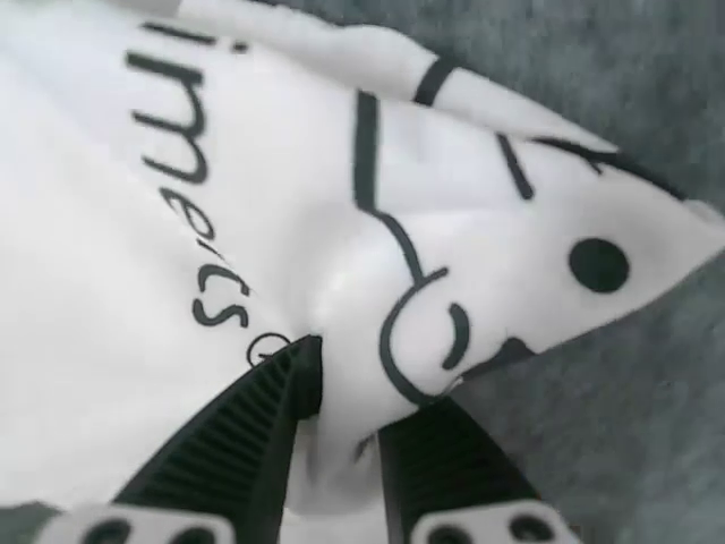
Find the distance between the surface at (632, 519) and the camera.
Roughly 21.0 centimeters.
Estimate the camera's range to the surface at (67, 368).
The camera is 14.6 centimeters from the surface at (67, 368).
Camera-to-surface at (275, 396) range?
Depth: 10.8 centimeters.
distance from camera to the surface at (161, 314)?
Roughly 14.4 centimeters.
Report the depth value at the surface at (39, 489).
The depth is 15.2 centimeters.
